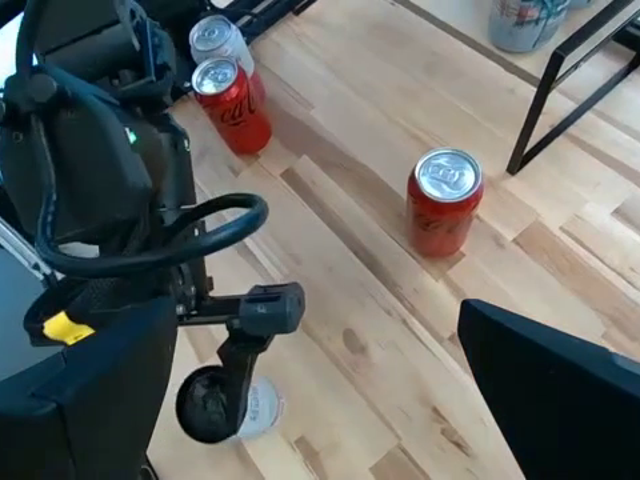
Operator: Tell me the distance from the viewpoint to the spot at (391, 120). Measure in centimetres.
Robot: 55.7 cm
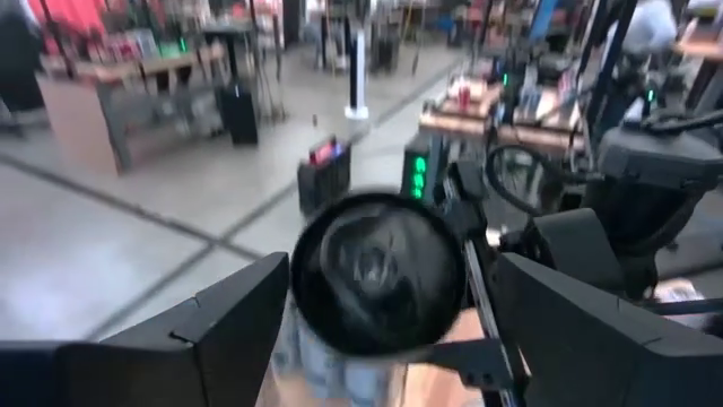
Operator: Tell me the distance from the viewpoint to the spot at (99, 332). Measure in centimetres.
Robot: 171.9 cm
